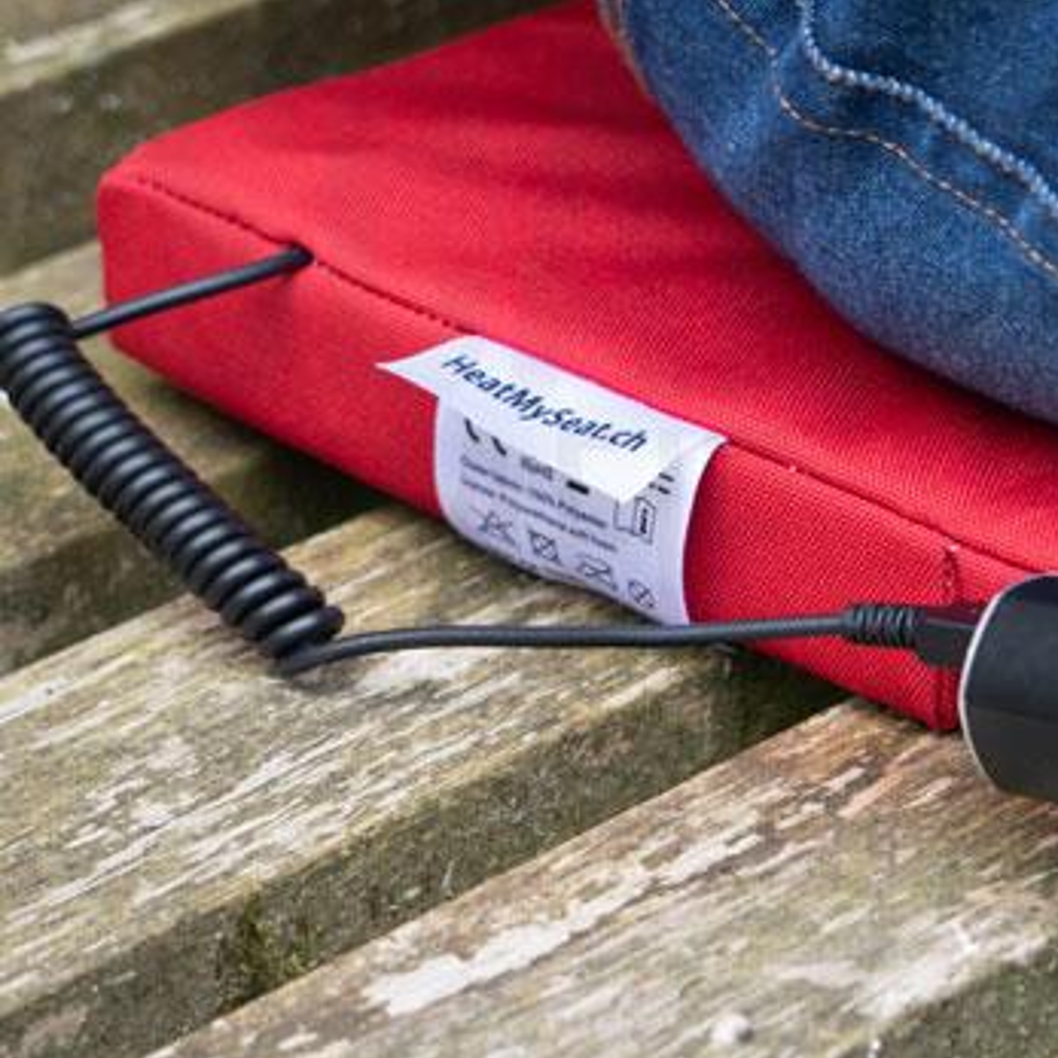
Question: I want to know how far the red fabric piece at (983, 492) is from the white label on cushion at (562, 471). Tell me briefly.
Answer: Approximately 8.6 cm.

Question: Report the longest visible dimension of the white label on cushion. Tell me briefly.
Answer: Approximately 6.1 cm.

